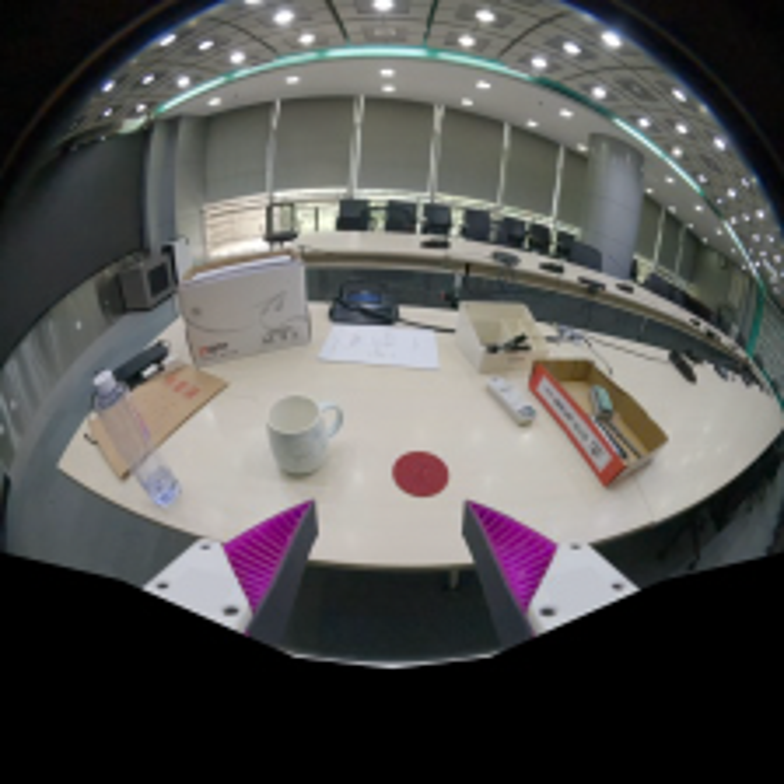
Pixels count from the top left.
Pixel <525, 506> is 0mm above the table.
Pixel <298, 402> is 91mm above the table.
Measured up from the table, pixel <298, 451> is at 64mm.
